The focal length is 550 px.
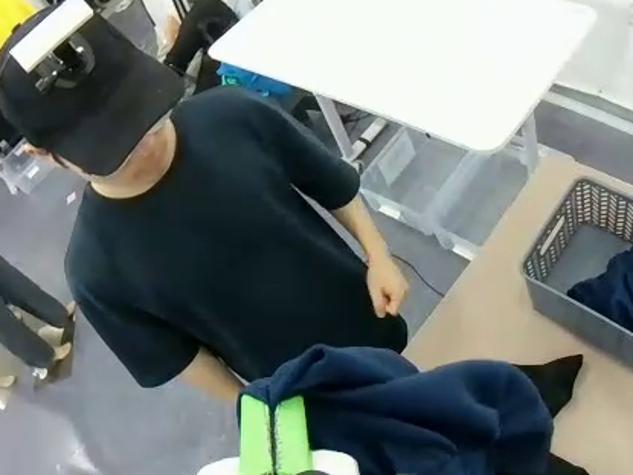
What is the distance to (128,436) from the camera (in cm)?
215.0

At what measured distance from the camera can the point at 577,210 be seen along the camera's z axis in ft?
2.996

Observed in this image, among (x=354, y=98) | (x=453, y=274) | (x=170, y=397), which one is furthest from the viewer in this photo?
(x=170, y=397)

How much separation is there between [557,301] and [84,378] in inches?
89.93

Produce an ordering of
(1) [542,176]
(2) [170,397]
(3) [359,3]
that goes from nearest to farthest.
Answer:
(1) [542,176] → (3) [359,3] → (2) [170,397]

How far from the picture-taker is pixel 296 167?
0.893m

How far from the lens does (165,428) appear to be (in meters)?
2.102

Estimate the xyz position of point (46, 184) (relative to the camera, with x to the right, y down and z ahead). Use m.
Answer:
(-1.877, -0.388, 3.522)

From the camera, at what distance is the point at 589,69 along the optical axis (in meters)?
2.001

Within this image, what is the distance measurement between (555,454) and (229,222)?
61.3 centimetres

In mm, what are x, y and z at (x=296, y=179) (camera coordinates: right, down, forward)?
(-32, -96, 908)

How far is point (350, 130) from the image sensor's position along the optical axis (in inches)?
103.95

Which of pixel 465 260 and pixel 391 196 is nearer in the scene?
pixel 465 260

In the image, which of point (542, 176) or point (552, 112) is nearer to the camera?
point (542, 176)

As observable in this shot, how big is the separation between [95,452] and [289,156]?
6.287 ft

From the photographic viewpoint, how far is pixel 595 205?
2.897 ft

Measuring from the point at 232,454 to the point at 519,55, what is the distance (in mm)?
1642

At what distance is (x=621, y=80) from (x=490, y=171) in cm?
67.6

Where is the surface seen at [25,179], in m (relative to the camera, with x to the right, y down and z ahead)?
(-2.102, -0.438, 3.598)

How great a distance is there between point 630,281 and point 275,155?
581 mm

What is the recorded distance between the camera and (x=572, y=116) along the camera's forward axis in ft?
7.113

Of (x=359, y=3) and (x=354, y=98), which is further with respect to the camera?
(x=359, y=3)

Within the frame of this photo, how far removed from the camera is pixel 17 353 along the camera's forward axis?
7.599 ft
